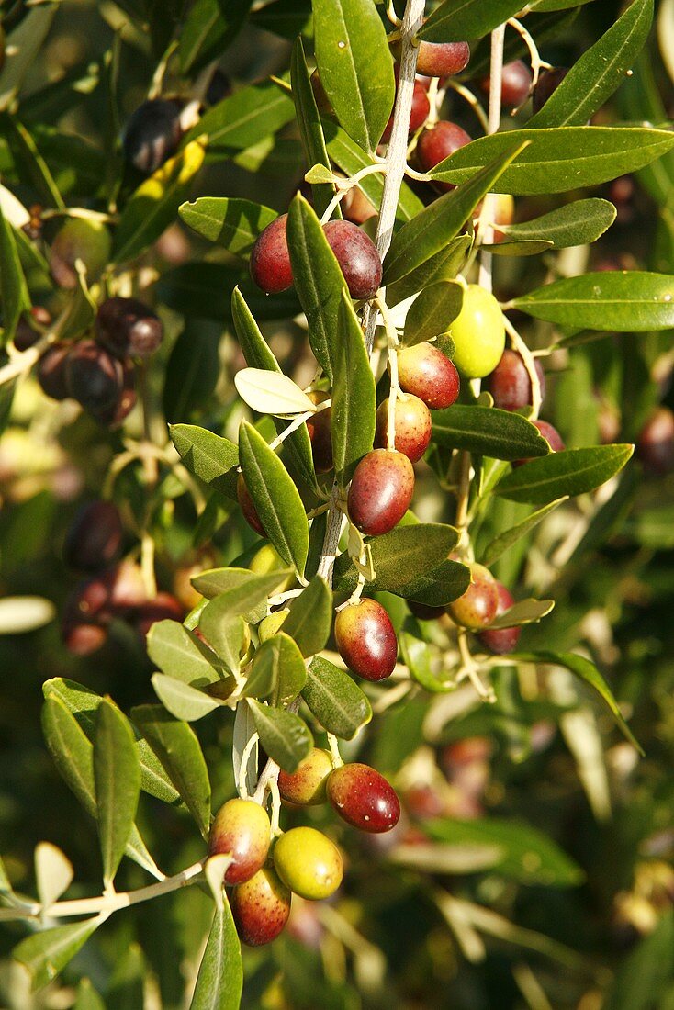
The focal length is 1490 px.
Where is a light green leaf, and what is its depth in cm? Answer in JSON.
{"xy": [351, 394], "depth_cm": 30.5}
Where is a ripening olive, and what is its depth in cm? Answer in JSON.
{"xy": [478, 333], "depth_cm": 34.7}
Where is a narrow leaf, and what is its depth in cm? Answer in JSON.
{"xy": [116, 784], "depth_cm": 31.5}
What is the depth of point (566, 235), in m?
0.345
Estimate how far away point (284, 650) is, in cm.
30.1
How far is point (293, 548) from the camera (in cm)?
32.5
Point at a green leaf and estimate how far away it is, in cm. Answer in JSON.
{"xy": [270, 363], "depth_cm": 32.8}
